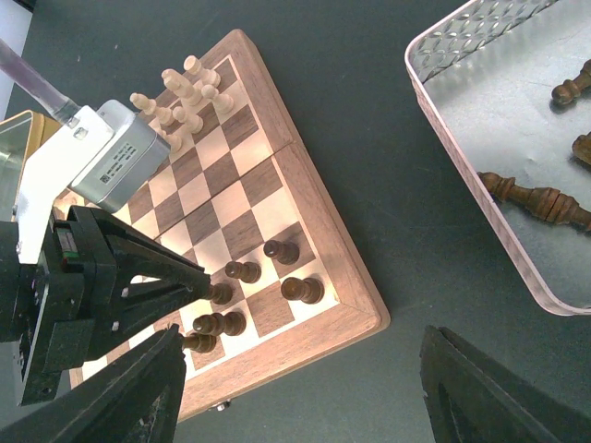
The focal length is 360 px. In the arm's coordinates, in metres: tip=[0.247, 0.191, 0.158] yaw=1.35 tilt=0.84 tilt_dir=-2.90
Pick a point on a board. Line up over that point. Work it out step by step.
Board: pixel (241, 186)
Where the gripper would land: (409, 334)
Offset right in the image ≈ -0.113 m
Offset up in the image ≈ 0.110 m
Image right, in the arm's axes = (cos(yaw), sin(yaw)) = (cos(1.35), sin(1.35)) = (0.219, 0.976)
Image up, in the arm's axes = (-sin(yaw), cos(yaw)) = (-0.976, 0.219)
Move = offset right × image right + offset up × image up = -0.113 × (0.219, 0.976) + 0.110 × (-0.976, 0.219) = (-0.132, -0.086) m
Target = tip + move = (0.247, 0.191) + (-0.132, -0.086) = (0.115, 0.105) m
Length of the move = √((-0.132)² + (-0.086)²) = 0.158 m
Lined up before moving (within 0.02 m)? 0.158 ≥ 0.02, so no
